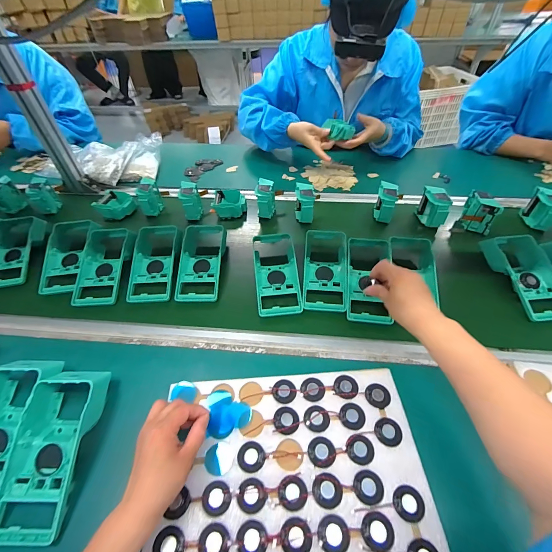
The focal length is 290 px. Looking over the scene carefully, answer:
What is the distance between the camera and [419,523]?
1.067ft

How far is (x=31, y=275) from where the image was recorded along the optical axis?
0.602 meters

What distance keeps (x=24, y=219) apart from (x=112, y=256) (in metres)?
0.257

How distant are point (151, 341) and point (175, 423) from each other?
0.661 feet

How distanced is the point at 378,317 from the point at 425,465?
215 millimetres

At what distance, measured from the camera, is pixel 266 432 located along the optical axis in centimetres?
38.7

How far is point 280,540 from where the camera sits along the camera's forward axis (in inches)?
12.51

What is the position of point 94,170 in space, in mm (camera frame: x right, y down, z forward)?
(-517, -301, 839)

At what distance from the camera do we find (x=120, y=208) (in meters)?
0.730

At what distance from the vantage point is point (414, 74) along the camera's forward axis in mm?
855

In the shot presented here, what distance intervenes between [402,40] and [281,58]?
13.43 inches

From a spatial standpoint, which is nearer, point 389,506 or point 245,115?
point 389,506

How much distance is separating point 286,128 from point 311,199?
11.20 inches

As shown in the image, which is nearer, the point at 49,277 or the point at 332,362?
the point at 332,362

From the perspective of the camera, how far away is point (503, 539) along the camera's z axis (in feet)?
1.073

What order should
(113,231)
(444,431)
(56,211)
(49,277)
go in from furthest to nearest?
(56,211)
(113,231)
(49,277)
(444,431)

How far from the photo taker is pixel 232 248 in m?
0.660

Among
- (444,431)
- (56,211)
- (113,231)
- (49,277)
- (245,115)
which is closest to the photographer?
(444,431)

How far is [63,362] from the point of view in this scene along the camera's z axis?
456 mm

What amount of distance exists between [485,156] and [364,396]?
938 mm

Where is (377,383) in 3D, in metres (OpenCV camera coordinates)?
(0.147, 0.156, 0.426)

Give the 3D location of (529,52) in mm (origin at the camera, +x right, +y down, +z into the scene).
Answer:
(693, -612, 805)

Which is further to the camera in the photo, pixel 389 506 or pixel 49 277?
pixel 49 277
